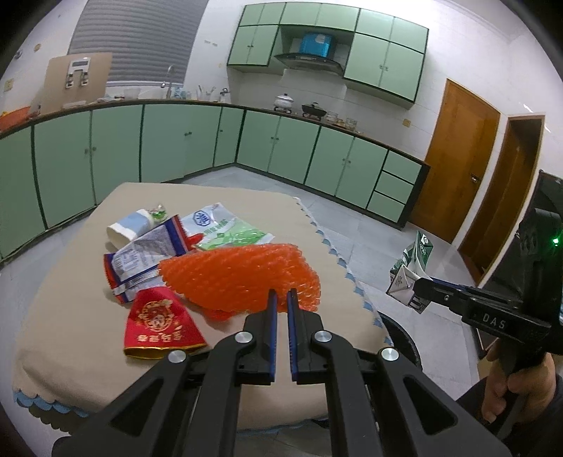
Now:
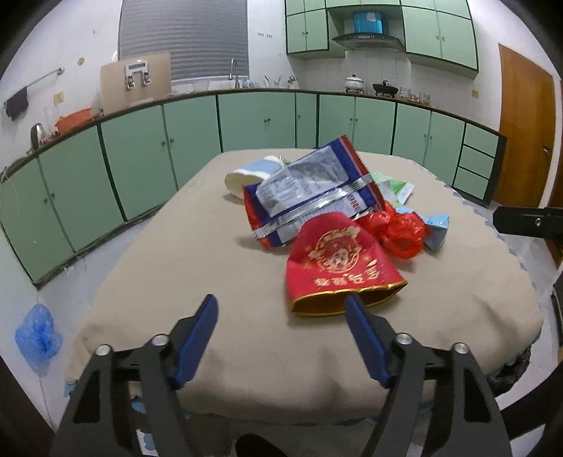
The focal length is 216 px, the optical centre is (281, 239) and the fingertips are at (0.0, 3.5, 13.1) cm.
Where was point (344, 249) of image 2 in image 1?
[161, 315]
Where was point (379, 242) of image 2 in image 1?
[192, 308]
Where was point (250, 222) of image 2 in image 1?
[109, 282]
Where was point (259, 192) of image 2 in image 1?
[113, 261]
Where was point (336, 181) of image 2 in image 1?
[167, 255]
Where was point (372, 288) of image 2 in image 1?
[171, 348]
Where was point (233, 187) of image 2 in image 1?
[112, 237]
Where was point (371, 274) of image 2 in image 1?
[176, 336]
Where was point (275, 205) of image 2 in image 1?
[123, 273]
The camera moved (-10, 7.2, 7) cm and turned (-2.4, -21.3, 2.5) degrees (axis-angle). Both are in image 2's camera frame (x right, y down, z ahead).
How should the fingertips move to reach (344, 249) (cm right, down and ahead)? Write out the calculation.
In image 1: (161, 315)
Lens distortion: too large to triangulate
Depth ≈ 17.4 cm
Right of the camera ≈ 5.2 cm
Down from the camera ≈ 0.9 cm
From the fingertips = (right, down, depth) − fingertips = (5.2, 0.9, 17.4) − (0.0, 3.5, 13.1) = (5.2, -2.6, 4.3) cm
Would closing now pinch that exact spot? no
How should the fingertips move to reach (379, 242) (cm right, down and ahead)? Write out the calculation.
In image 1: (192, 308)
Lens distortion: too large to triangulate
Depth ≈ 20.9 cm
Right of the camera ≈ 10.2 cm
Down from the camera ≈ 0.3 cm
From the fingertips = (right, down, depth) − fingertips = (10.2, 0.3, 20.9) − (0.0, 3.5, 13.1) = (10.2, -3.2, 7.8) cm
Would closing now pinch that exact spot? no
